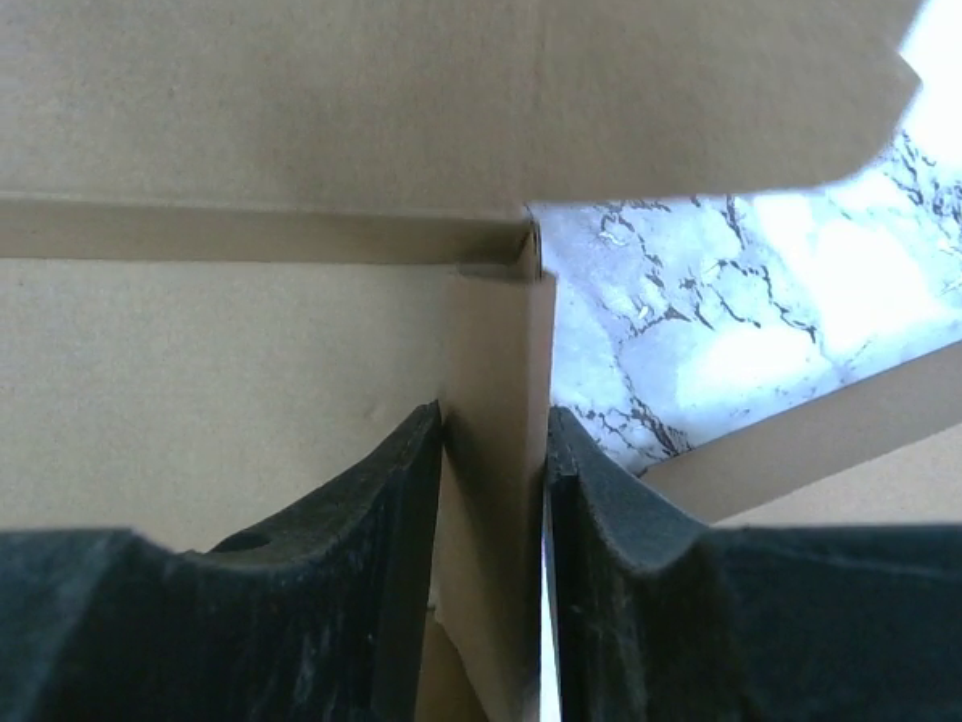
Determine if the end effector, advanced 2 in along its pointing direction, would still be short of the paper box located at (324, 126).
no

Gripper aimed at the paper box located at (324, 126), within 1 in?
no

